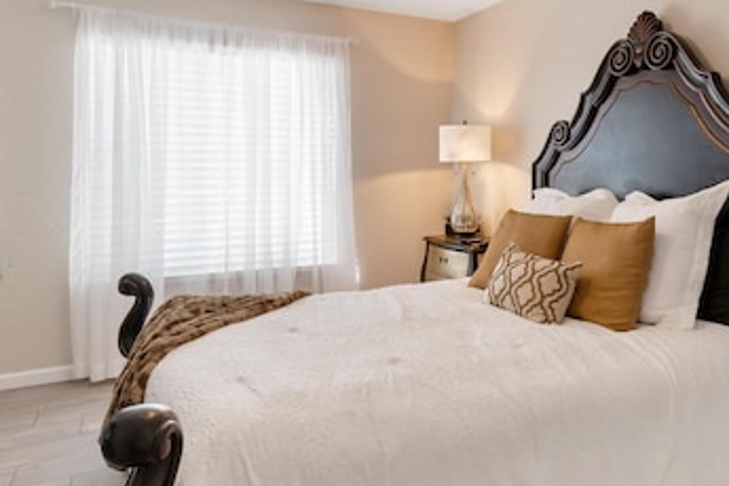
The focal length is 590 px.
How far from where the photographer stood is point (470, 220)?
13.9 ft

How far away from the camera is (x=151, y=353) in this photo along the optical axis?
7.01 feet

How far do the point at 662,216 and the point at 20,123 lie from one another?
353 centimetres

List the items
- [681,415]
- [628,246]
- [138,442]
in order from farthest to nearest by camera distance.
[628,246]
[681,415]
[138,442]

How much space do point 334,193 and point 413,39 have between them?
138 cm

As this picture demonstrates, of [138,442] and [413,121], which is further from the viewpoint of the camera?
[413,121]

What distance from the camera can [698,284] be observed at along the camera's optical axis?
6.98ft

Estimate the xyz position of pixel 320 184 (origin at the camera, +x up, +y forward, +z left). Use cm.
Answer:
(43, 430, 29)

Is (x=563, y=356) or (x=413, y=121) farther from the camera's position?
(x=413, y=121)

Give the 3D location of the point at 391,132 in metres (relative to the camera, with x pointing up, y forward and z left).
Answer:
(0.87, 4.54, -0.23)

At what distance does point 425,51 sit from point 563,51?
1409mm

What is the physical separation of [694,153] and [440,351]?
4.93 ft

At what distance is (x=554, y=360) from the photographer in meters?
1.85

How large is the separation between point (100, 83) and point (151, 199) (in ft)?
2.47

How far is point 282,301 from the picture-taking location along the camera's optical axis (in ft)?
8.86

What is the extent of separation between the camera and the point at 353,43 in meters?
4.32

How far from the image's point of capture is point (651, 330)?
209 cm

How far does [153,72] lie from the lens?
383 cm

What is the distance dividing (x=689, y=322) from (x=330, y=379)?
52.7 inches

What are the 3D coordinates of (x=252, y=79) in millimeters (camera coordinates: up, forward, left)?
(1116, 4053, 732)

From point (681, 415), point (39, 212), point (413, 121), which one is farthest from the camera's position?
point (413, 121)

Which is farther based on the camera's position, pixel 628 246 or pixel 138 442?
pixel 628 246

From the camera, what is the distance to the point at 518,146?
153 inches
